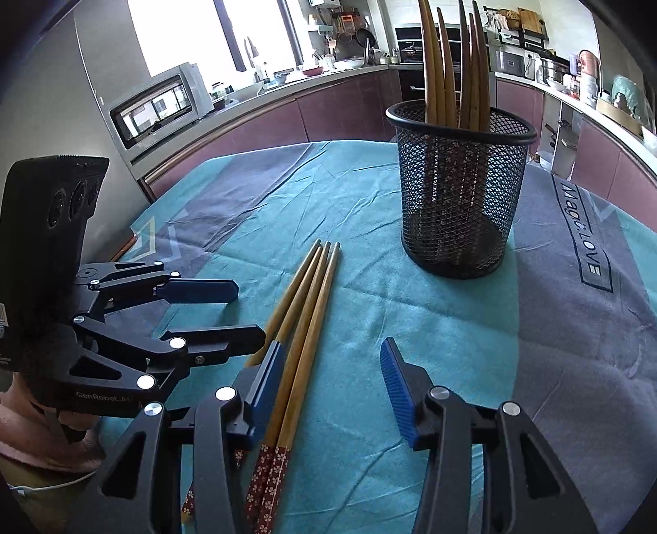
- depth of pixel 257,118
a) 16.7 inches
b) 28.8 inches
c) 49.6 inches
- b
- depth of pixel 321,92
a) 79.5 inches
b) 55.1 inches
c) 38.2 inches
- c
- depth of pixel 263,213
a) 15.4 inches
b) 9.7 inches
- b
